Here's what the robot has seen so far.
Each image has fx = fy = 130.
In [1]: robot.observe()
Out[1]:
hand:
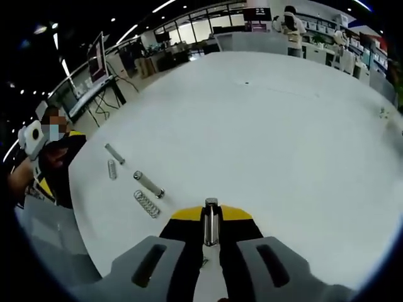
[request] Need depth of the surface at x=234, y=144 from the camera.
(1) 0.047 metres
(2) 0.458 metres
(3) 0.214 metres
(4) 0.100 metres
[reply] 3
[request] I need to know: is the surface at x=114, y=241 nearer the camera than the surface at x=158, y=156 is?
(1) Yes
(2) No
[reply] 1
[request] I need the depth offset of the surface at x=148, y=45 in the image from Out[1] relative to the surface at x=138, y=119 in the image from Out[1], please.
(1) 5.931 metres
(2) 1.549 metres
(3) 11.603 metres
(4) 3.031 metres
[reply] 4
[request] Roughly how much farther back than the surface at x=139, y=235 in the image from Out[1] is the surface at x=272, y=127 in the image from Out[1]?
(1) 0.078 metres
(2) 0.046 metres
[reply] 1
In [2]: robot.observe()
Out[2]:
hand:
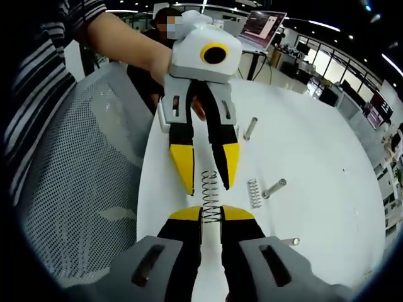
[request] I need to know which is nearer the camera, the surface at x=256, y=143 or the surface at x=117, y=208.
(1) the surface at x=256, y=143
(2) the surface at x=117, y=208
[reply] 2
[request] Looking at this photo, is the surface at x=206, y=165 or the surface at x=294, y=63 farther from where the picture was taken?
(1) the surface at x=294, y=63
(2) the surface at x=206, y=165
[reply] 1
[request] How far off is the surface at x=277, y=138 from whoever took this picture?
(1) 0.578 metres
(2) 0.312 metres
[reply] 2
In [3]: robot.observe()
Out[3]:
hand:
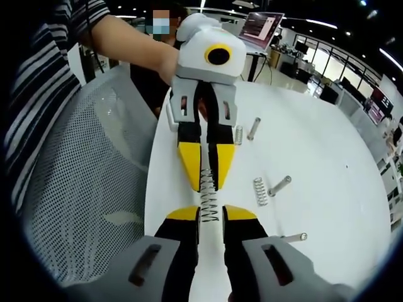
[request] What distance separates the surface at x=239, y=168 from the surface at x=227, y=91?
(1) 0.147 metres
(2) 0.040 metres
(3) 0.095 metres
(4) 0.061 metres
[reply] 1
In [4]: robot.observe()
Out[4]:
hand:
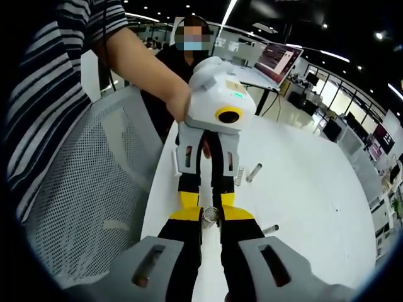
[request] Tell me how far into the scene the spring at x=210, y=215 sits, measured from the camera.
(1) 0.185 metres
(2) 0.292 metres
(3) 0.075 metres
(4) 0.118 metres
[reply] 4
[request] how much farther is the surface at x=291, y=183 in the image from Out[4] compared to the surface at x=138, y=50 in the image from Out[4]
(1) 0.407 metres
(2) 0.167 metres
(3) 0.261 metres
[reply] 2
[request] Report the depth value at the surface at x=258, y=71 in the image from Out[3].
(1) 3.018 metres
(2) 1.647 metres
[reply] 1
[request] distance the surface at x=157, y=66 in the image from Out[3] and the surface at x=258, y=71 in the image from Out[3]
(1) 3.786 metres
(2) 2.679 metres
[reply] 1
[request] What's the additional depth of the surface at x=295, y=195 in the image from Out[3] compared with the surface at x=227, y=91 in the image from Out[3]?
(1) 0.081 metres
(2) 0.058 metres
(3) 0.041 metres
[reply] 2
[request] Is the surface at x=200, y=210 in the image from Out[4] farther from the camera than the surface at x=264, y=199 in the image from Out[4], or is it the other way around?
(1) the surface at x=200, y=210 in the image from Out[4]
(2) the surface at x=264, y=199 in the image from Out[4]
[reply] 2
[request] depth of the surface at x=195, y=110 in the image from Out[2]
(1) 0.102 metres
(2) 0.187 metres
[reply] 2
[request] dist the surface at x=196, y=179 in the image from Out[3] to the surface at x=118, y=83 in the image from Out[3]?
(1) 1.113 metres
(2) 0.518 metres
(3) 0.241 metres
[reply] 3
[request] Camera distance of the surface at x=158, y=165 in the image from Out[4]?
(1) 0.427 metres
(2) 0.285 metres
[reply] 2
